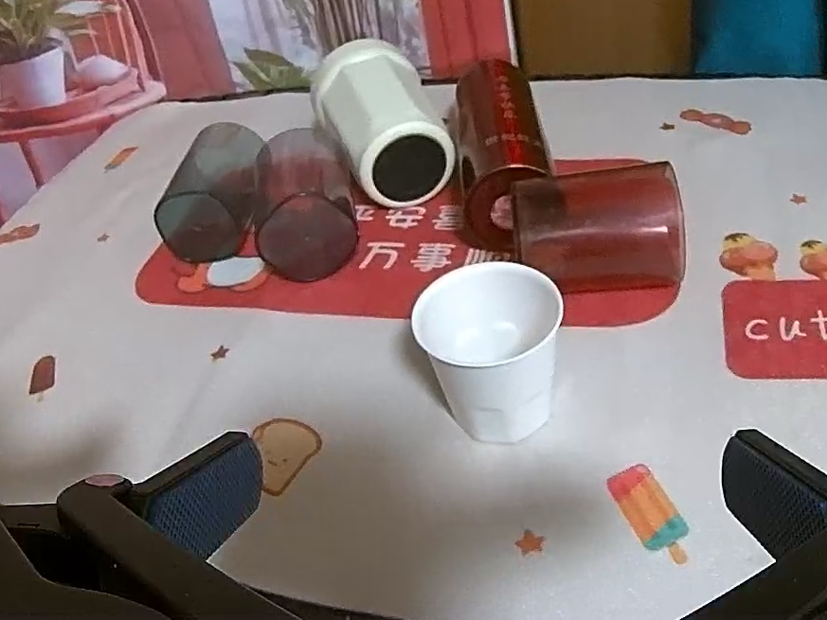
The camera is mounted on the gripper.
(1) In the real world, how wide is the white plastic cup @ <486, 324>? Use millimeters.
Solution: 58 millimeters
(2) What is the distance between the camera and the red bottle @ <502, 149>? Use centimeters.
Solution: 42.5 centimeters
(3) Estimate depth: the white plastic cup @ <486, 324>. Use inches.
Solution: 12.9 inches
